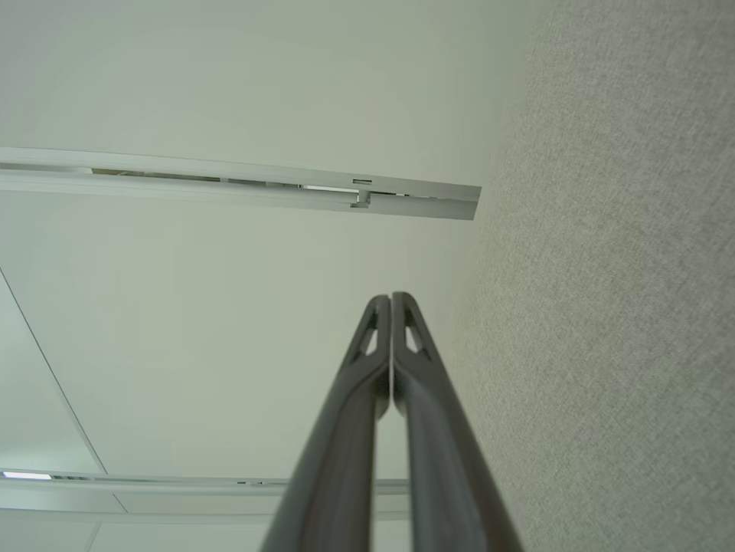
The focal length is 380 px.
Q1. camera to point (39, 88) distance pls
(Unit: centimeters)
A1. 64.2

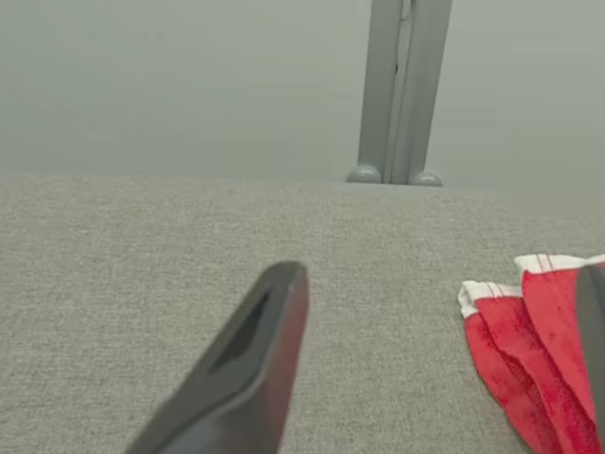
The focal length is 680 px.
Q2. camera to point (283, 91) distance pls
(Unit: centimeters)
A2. 73.7

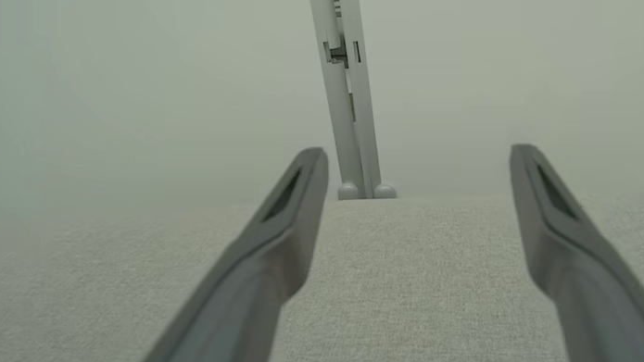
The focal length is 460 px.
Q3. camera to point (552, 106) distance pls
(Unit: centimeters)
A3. 70.0

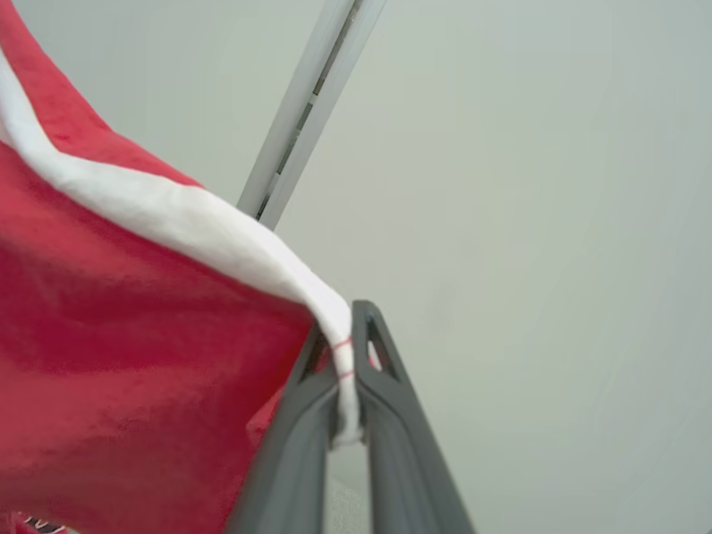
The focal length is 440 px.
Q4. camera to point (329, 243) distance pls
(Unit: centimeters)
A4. 76.8

